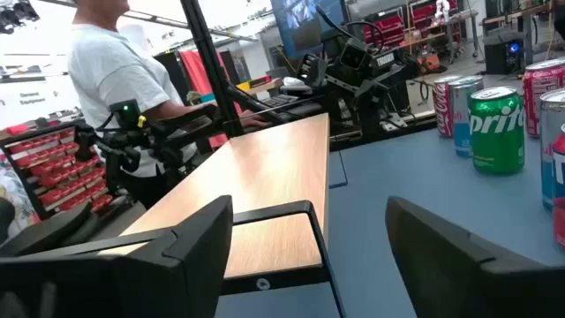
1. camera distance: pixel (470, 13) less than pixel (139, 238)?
no
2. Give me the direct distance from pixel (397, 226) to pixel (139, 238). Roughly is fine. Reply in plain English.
Approximately 14 centimetres.
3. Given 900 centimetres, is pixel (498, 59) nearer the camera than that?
yes
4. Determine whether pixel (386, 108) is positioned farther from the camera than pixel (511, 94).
yes
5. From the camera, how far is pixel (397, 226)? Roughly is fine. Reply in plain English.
I'd say 10 centimetres.
